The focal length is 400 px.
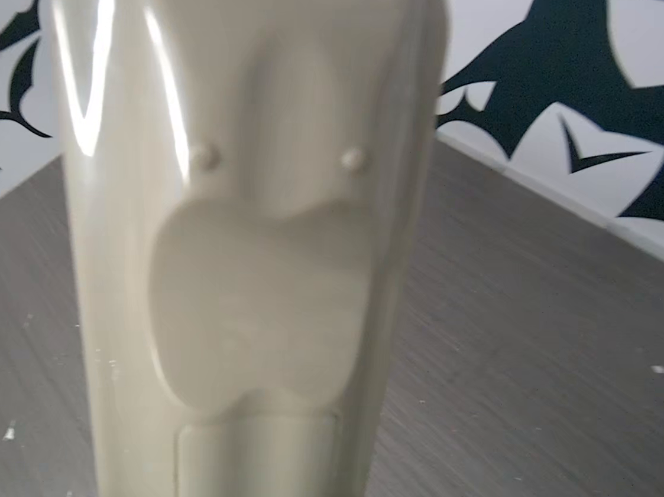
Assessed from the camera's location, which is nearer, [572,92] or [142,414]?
[142,414]

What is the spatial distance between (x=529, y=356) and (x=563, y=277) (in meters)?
0.097

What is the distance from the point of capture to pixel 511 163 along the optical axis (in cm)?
58.3

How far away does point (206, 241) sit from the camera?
0.045 metres

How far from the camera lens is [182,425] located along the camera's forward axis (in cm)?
4.9

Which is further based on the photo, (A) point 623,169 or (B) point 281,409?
(A) point 623,169

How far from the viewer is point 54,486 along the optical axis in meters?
0.317

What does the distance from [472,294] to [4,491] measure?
515mm

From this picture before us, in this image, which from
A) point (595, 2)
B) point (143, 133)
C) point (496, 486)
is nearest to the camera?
point (143, 133)

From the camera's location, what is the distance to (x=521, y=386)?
411 millimetres

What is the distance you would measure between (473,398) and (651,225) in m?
0.276

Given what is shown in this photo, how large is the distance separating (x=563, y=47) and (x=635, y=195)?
0.164m

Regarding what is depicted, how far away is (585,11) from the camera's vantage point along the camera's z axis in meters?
0.463

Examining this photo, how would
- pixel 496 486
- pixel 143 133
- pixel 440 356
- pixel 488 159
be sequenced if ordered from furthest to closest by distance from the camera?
1. pixel 488 159
2. pixel 440 356
3. pixel 496 486
4. pixel 143 133

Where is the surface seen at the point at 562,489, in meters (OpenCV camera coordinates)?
(0.182, 0.187, 0.366)

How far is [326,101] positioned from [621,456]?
0.448 meters

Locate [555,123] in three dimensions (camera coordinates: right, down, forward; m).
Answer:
(0.232, -0.123, 0.528)

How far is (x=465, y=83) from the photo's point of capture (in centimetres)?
56.6

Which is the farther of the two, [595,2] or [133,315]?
[595,2]

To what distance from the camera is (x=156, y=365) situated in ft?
0.153

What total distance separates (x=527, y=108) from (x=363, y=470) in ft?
1.784

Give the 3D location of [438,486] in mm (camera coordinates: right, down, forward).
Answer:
(88, 193, 356)

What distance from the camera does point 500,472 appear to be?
0.368 meters
